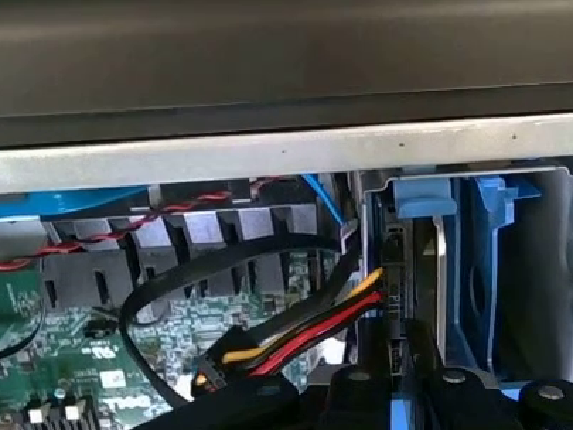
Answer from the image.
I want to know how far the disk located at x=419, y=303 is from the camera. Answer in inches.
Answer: 6.6
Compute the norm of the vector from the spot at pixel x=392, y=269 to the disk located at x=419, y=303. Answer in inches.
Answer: 0.6
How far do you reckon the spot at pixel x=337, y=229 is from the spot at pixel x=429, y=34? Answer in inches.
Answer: 4.1
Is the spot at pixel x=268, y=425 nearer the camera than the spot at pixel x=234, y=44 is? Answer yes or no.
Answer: yes
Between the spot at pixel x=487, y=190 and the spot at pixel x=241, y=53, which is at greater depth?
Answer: spot at pixel x=487, y=190
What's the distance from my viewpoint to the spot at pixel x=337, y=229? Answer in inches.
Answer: 8.4
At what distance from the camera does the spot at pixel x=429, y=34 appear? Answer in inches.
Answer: 4.7
